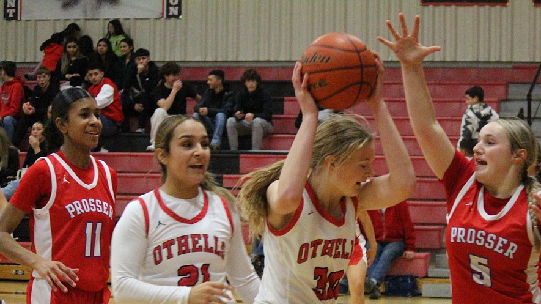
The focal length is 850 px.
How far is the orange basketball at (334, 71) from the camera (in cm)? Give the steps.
Edge pixels: (339, 32), (339, 111)
Actual size ~ 26.1 cm
Size in the image = 111 - 32 = 79 px
Depth = focal length * actual size / size in the image = 850 * 26.1 / 79 = 280.8 cm
